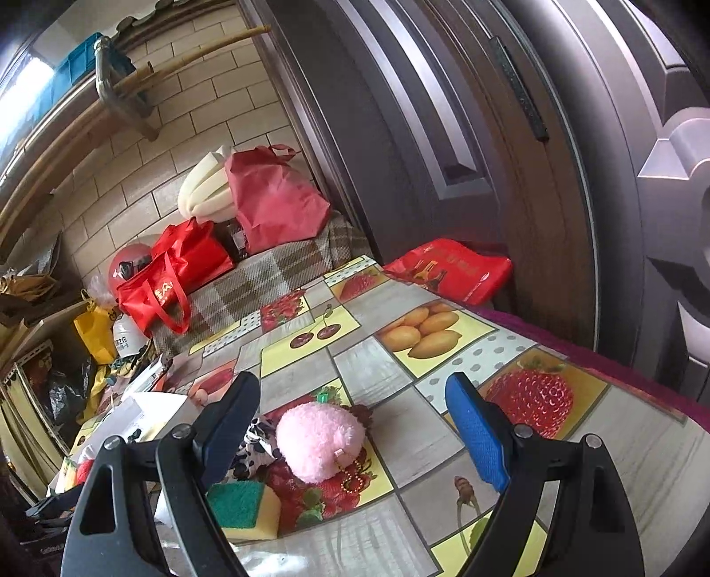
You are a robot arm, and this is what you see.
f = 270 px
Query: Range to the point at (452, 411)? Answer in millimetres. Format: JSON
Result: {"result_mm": 103}
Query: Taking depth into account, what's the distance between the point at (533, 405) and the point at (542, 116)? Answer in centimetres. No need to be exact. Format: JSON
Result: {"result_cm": 30}
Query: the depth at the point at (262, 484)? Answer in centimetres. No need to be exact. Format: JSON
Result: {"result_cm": 15}
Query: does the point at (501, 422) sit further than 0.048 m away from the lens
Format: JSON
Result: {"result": true}
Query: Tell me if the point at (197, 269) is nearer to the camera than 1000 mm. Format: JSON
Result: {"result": true}
